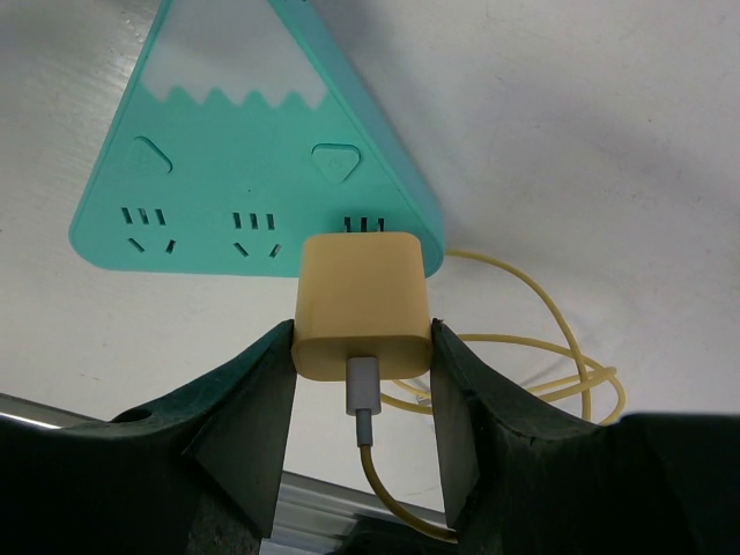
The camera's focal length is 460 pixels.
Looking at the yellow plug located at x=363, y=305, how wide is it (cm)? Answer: Something like 4.0 cm.
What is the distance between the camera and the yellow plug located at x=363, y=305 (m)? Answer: The yellow plug located at x=363, y=305 sits about 0.135 m away.
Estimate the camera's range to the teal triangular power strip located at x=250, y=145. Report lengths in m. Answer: Somewhere near 0.150 m.
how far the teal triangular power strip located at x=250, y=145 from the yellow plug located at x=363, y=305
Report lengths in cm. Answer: approx 6.7 cm
